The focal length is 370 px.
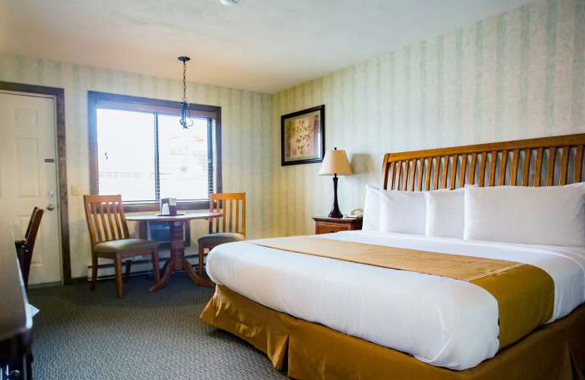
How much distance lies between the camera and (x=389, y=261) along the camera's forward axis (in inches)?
75.5

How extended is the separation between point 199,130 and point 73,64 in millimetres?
1585

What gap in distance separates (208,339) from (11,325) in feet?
7.50

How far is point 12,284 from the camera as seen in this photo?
2.28 feet

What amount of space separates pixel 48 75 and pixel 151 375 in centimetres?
358

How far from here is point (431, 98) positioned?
11.8 ft

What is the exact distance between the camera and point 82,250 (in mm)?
4255

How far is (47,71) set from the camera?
4.11 meters

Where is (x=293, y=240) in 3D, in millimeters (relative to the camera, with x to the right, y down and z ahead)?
(6, 378, 2774)

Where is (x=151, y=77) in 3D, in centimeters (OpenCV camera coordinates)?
(-176, -140, 474)

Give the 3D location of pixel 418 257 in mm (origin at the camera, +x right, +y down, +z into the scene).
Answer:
(699, 373, 2053)

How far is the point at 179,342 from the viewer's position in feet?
8.28

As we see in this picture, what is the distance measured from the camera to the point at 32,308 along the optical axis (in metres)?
2.08

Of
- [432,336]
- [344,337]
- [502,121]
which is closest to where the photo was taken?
[432,336]

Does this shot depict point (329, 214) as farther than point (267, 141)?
No

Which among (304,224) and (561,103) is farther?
(304,224)

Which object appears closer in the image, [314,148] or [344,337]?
[344,337]

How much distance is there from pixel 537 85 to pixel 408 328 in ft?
8.11

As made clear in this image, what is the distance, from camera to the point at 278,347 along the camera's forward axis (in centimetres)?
206

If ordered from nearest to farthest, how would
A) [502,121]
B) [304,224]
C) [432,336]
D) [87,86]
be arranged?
1. [432,336]
2. [502,121]
3. [87,86]
4. [304,224]

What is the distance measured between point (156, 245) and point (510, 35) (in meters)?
3.77

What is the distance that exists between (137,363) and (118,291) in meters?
1.60

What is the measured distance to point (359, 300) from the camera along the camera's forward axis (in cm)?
160
